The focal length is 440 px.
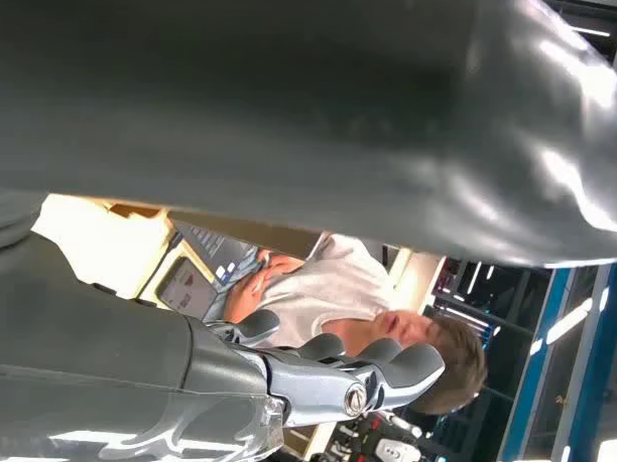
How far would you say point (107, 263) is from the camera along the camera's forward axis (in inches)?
20.60

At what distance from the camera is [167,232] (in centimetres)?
58.3

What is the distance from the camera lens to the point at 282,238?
49.3 centimetres

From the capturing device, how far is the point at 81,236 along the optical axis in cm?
48.0

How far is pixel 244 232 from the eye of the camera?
0.522 metres

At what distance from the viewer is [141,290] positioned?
59.1cm

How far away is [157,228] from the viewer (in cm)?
56.7
